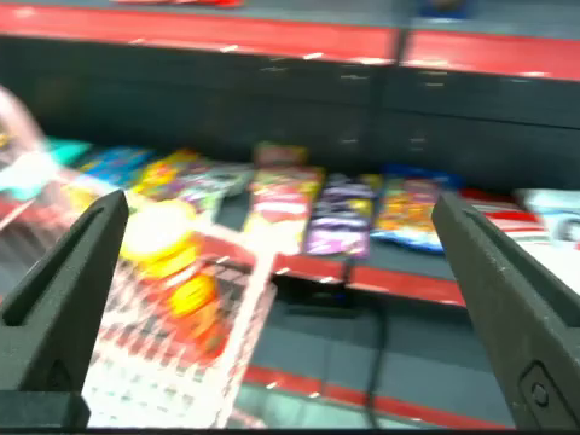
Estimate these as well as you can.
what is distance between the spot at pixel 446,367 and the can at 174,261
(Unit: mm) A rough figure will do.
932 mm

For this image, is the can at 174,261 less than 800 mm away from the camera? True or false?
true

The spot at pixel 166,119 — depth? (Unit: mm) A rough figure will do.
943 mm

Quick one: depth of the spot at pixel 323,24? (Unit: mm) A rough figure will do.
475 mm

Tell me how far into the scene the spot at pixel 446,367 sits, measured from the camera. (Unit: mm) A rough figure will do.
1057 mm

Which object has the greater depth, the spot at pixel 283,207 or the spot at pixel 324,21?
the spot at pixel 283,207

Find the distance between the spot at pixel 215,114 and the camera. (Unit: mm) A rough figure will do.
917 mm

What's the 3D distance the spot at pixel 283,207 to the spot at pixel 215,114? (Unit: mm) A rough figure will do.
299 mm

